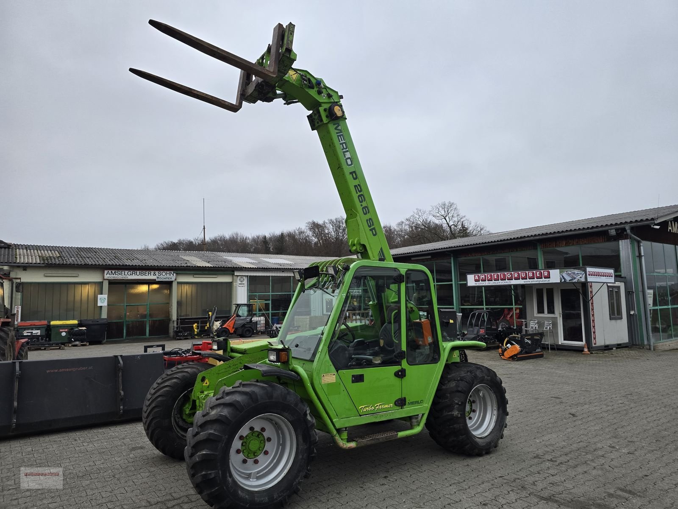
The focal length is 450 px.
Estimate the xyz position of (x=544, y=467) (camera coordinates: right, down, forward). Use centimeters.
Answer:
(223, 231, 488)

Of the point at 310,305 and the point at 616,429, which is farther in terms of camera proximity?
the point at 616,429

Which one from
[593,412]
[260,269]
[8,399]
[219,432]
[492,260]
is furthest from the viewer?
[260,269]

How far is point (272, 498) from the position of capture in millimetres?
3689

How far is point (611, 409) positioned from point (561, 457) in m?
2.94

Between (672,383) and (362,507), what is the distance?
891 cm

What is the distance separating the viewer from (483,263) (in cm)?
2052

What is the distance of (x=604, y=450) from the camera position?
5.43m

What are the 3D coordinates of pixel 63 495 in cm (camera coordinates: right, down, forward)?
(-260, 227, 423)

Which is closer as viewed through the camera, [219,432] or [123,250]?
[219,432]

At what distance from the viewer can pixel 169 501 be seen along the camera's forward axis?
4.05 m

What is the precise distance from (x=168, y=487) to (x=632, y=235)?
16.7 metres

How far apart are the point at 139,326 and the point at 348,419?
21825 millimetres

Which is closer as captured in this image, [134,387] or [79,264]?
[134,387]

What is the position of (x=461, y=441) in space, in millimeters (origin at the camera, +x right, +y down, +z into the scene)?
(1361, 2076, 4977)

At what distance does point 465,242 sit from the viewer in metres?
22.1

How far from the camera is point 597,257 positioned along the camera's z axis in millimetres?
16812

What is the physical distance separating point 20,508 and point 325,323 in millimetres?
3138

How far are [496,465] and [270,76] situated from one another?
15.7 ft

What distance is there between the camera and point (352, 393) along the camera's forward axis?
173 inches

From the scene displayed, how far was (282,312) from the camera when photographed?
26469mm

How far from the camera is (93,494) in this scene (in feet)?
13.9

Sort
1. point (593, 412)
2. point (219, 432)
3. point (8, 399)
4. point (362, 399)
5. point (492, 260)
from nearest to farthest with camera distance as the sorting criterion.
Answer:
point (219, 432)
point (362, 399)
point (8, 399)
point (593, 412)
point (492, 260)
